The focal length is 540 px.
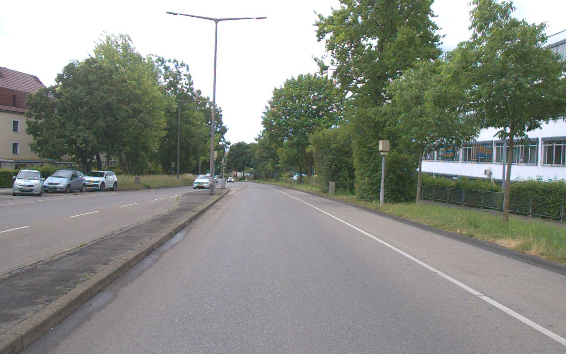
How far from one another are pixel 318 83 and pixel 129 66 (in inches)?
891

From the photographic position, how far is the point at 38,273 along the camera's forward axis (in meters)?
7.69

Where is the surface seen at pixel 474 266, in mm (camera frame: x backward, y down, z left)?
(-9445, 1495, -3342)

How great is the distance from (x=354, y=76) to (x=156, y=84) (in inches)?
1383

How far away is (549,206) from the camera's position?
884 inches

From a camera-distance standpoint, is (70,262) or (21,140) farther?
(21,140)

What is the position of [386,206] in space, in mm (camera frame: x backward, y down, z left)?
(-22253, 1175, -4297)

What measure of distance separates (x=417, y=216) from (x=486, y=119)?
3995 millimetres

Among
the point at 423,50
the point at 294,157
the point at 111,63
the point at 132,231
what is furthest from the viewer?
the point at 294,157

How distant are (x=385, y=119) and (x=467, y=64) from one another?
10066mm

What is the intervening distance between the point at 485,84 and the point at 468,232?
379 centimetres

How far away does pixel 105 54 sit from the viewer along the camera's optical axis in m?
60.8

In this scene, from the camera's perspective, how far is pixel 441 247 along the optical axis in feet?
38.9

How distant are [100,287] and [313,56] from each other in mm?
27355

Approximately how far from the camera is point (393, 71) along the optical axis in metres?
26.7

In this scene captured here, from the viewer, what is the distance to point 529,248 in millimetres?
10562

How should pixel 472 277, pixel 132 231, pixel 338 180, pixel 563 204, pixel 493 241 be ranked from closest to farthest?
pixel 472 277 < pixel 493 241 < pixel 132 231 < pixel 563 204 < pixel 338 180

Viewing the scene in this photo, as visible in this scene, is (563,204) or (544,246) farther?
(563,204)

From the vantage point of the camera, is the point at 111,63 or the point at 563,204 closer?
the point at 563,204

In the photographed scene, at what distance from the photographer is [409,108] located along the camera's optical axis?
25214 millimetres

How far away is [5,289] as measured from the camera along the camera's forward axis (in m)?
6.53

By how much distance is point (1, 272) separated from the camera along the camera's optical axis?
8.31m

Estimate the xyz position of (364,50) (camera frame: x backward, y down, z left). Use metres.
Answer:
(-28.34, -6.34, -4.32)
